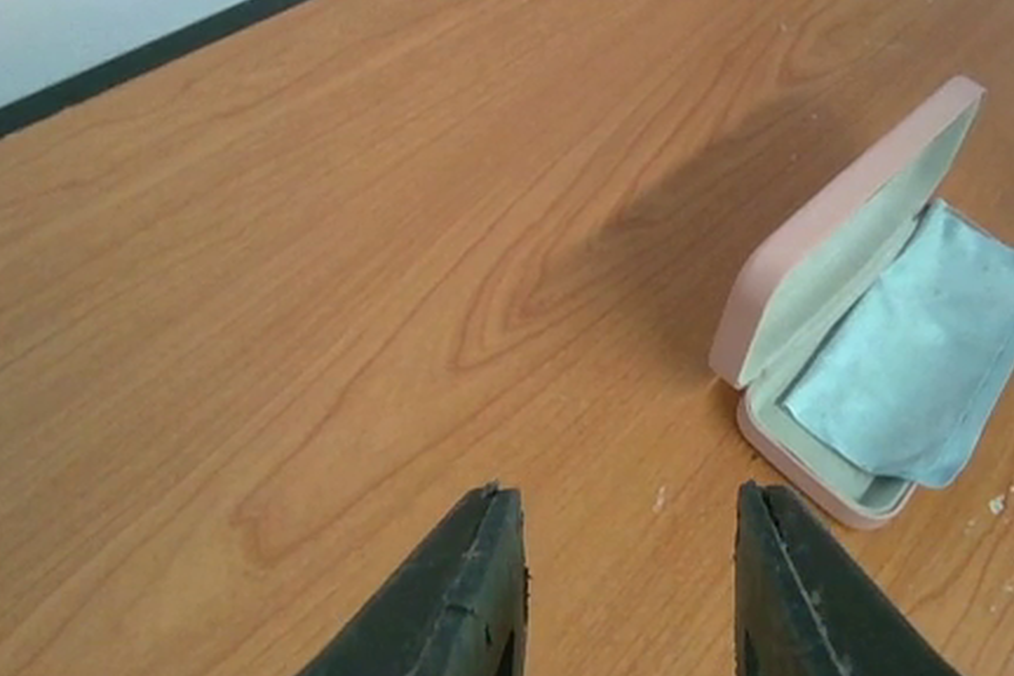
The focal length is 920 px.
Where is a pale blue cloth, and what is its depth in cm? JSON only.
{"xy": [909, 374], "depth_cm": 37.6}
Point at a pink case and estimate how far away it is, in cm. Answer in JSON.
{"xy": [825, 257], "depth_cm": 33.5}
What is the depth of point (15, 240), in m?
0.336
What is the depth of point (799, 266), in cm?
30.0
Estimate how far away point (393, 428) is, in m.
0.320
